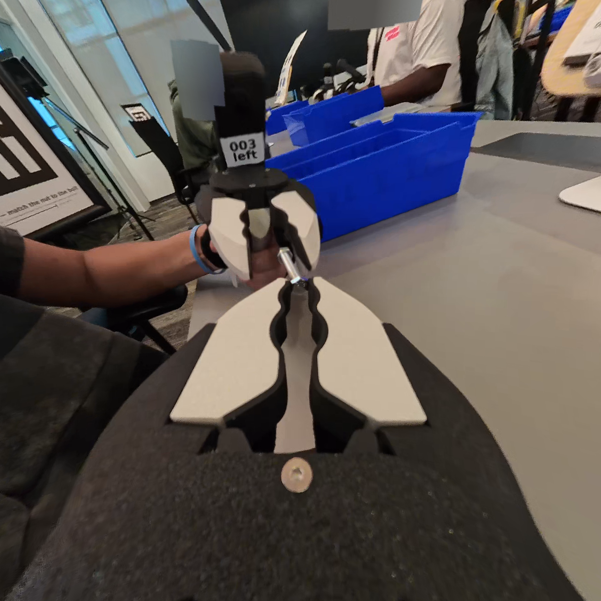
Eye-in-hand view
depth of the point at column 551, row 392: 0.163 metres
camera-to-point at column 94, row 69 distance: 3.612 metres
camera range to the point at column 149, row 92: 3.889 metres
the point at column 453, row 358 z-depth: 0.198 metres
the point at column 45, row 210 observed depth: 0.488 metres
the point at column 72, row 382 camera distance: 0.230 metres
